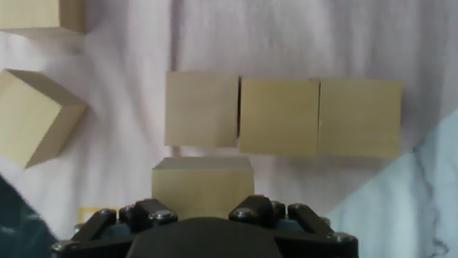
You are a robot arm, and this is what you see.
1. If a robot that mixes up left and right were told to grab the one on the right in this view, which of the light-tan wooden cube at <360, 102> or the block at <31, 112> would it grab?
The block.
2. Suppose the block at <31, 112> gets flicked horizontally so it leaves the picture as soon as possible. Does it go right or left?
Left.
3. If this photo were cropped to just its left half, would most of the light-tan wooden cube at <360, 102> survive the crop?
No.
